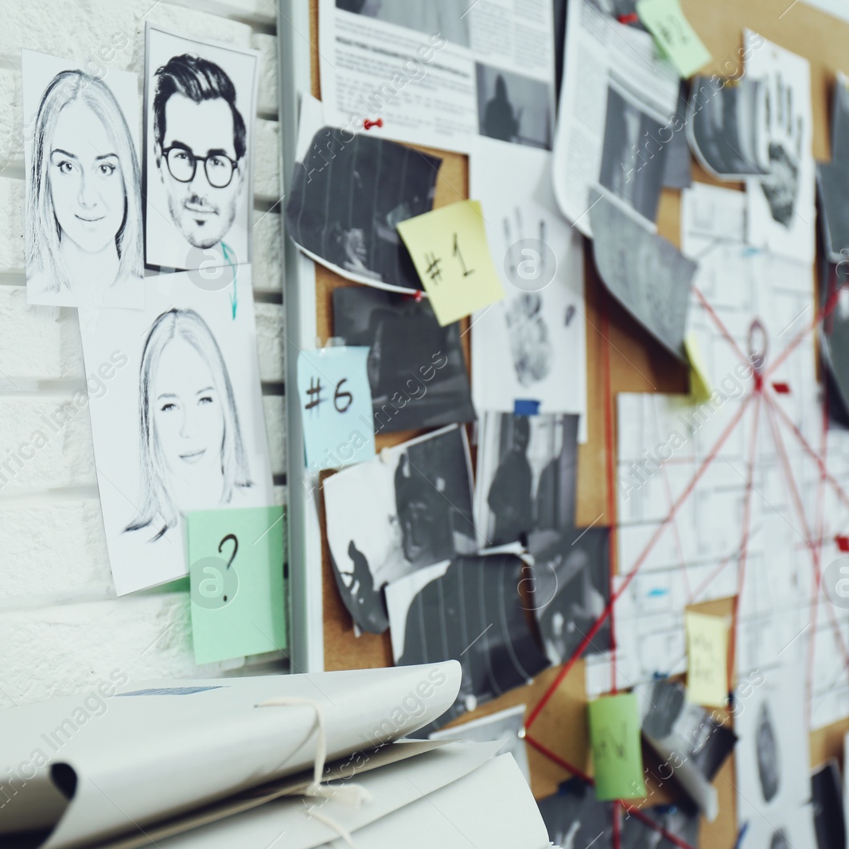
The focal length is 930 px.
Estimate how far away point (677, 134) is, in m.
1.02
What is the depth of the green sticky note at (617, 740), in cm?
89.7
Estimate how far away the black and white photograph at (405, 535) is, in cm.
76.0
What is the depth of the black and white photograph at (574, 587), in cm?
89.3
